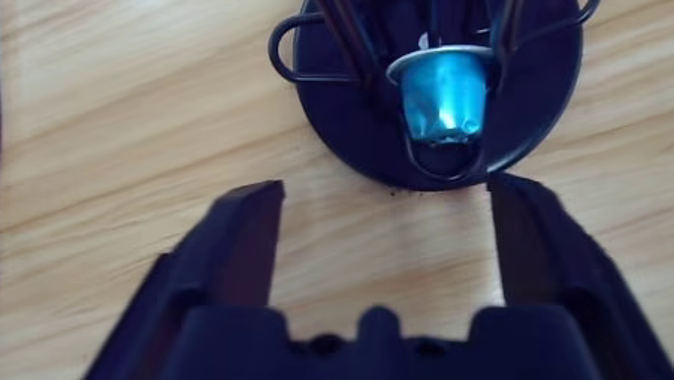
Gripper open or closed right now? Open
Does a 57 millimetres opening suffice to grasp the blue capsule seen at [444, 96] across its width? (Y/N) Y
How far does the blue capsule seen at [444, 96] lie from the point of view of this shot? approximately 137 millimetres
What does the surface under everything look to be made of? Light wood or wood-look laminate
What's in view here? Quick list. Gripper jaws, blue capsule, dark round wire stand, light surface
